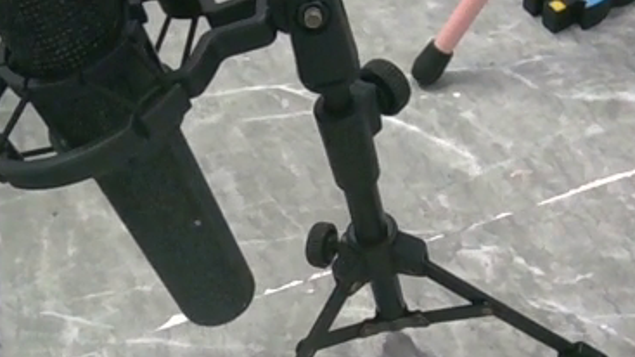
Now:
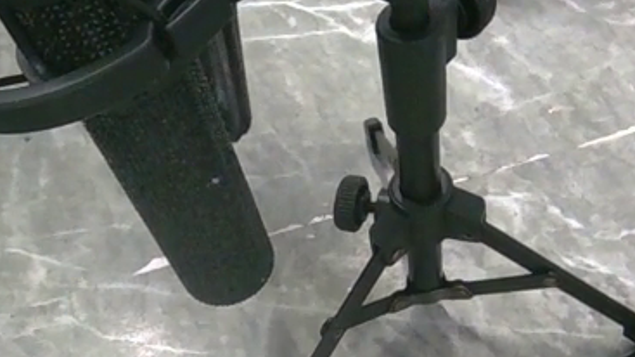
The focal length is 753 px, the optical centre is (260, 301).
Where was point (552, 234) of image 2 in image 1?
[518, 281]
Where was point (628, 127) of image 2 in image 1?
[579, 186]
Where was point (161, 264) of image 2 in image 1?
[179, 318]
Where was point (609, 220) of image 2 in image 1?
[566, 267]
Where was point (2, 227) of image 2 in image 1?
[36, 293]
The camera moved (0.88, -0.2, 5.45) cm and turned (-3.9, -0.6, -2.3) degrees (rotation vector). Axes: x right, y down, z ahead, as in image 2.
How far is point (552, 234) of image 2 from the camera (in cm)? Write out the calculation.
In image 1: (518, 281)
Lens distortion: small
Without the rotation = (518, 281) rotated by (3.9, 0.6, 2.3) degrees = (529, 240)
Parallax in x = 529 − 552 = -23 px
Pixels from centre = 529 − 260 = 269 px
Depth = (focal length × move right − pixels from centre × move ahead) / parallax = (753 × 0.88 − 269 × 5.45) / (-23) = (662.64 − 1466.05) / (-23) = -803.41 / (-23) = 34.9 cm
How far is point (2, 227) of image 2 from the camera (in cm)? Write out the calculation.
In image 1: (36, 293)
Lens distortion: small
Without the rotation = (36, 293) rotated by (3.9, 0.6, 2.3) degrees = (45, 233)
Parallax in x = 45 − 2 = 43 px
Pixels from centre = 45 − 260 = -215 px
Depth = (focal length × move right − pixels from centre × move ahead) / parallax = (753 × 0.88 − (-215) × 5.45) / 43 = (662.64 − (-1171.75)) / 43 = 1834.39 / 43 = 42.7 cm
